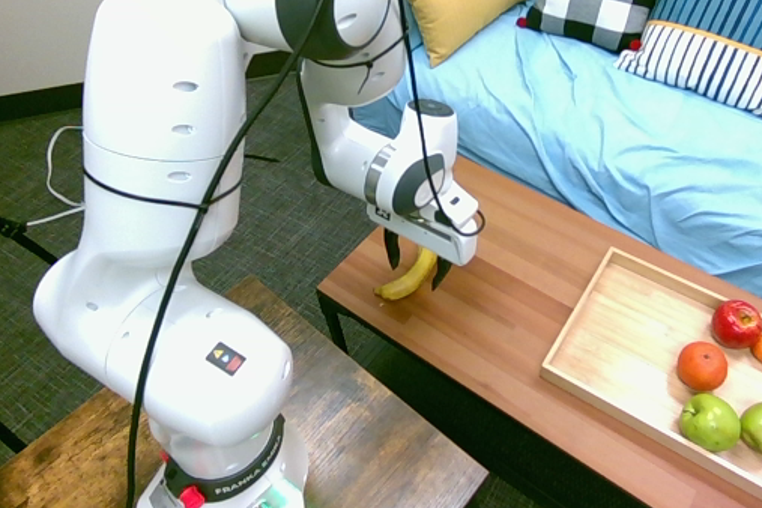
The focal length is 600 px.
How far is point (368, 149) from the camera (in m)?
0.82
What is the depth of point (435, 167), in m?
0.83
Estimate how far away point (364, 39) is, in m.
0.46
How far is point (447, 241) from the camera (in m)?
0.96
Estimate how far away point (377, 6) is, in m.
0.45
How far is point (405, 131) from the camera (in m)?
0.84
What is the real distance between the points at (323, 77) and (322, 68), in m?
0.02
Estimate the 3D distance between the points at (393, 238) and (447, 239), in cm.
12.7
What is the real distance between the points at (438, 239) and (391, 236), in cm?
11.0
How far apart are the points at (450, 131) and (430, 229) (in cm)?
18.4
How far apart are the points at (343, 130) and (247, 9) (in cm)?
36.6
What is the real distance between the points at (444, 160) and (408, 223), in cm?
18.2
